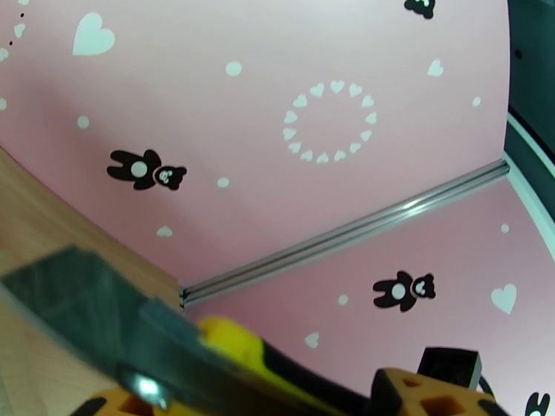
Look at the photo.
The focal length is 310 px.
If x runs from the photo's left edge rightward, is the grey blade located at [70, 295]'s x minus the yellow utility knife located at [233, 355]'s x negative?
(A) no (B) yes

(B)

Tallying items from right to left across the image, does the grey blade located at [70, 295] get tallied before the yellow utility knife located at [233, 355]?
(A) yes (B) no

(B)

